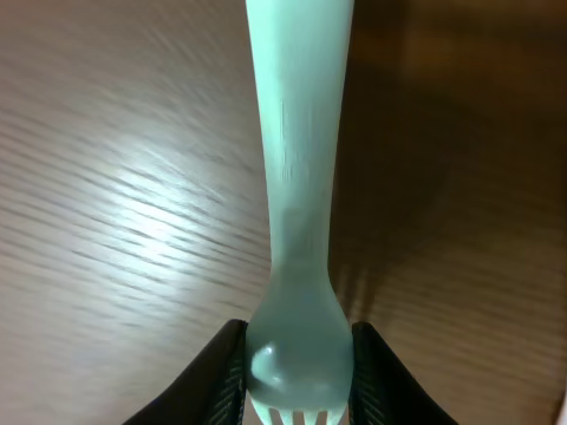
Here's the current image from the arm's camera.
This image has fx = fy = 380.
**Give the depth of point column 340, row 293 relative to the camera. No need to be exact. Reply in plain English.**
I'd say 12 centimetres.

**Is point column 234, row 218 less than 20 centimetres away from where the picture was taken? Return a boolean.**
true

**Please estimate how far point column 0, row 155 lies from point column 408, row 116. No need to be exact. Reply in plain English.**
It comes to 11 centimetres.

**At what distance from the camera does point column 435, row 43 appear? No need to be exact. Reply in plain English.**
9 centimetres, roughly.

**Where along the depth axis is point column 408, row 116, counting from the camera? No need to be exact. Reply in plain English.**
Maybe 10 centimetres.

